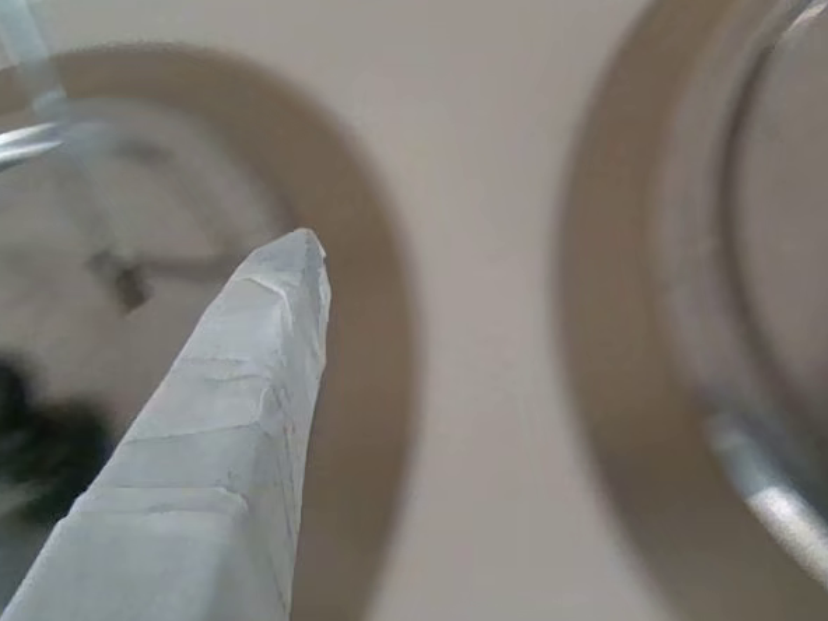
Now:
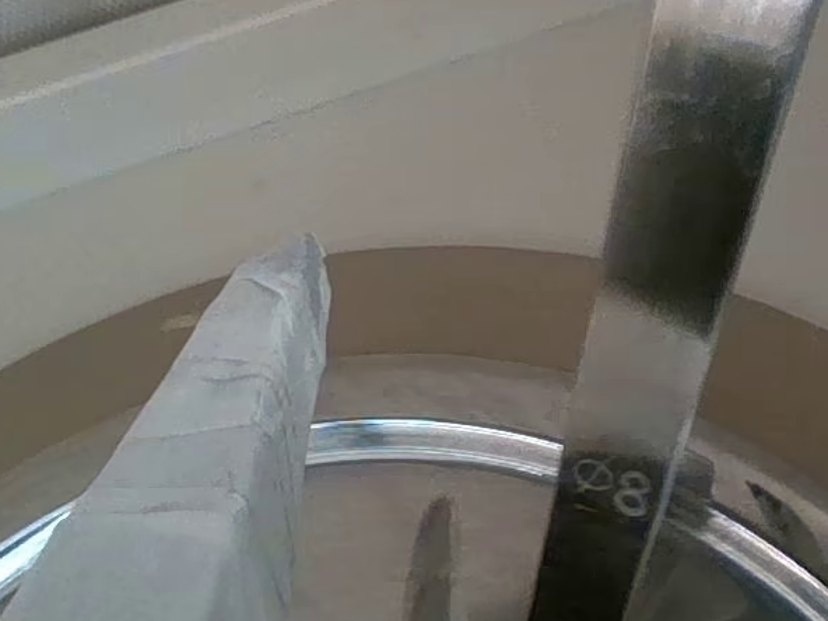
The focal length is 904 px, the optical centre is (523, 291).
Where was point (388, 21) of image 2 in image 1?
out of view
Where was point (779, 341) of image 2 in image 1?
out of view
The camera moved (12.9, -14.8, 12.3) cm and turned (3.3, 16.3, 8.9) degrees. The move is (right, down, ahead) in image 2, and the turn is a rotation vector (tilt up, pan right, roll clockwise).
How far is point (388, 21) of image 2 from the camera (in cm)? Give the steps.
Same point in image 1: out of view, so can't triangulate
Depth ≈ 19.7 cm
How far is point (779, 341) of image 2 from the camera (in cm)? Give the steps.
Same point in image 1: out of view, so can't triangulate
Depth ≈ 16.8 cm
